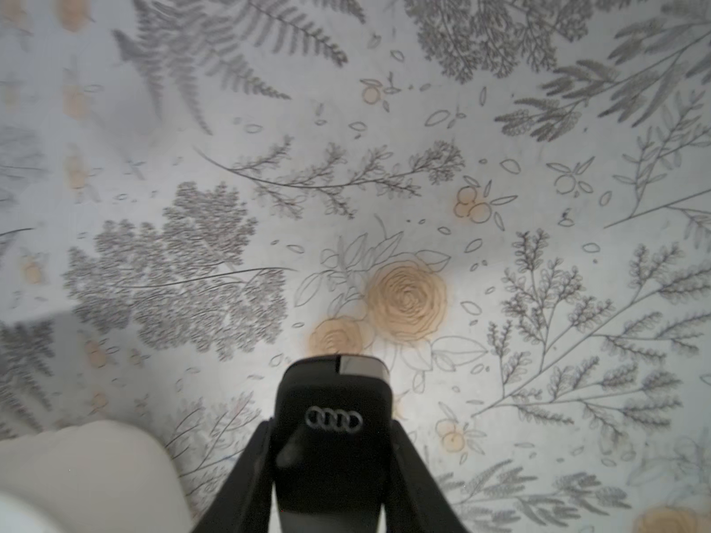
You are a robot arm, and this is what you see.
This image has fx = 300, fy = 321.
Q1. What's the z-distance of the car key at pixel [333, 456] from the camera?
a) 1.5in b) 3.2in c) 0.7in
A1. b

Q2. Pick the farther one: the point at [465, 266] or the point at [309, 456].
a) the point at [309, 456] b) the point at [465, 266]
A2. b

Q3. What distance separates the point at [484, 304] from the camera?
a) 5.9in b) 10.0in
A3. a

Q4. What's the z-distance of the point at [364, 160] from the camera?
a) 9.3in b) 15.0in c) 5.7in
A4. c

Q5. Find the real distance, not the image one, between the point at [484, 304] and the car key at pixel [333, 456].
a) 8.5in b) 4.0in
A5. b

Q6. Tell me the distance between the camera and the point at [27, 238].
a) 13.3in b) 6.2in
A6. b

